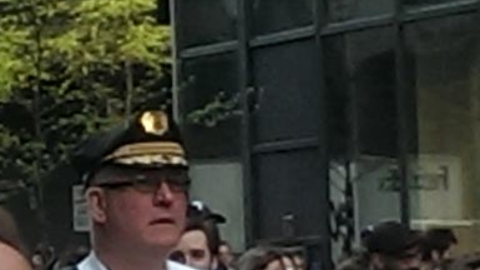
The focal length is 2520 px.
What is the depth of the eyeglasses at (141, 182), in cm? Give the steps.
Edge pixels: (92, 183), (191, 182)
Real size ≈ 25.8 cm
Size in pixels = √((191 − 92)² + (183 − 182)²) = 99 px
Distance = focal length × real size / size in pixels = 2520 × 25.8 / 99 = 656.7 cm
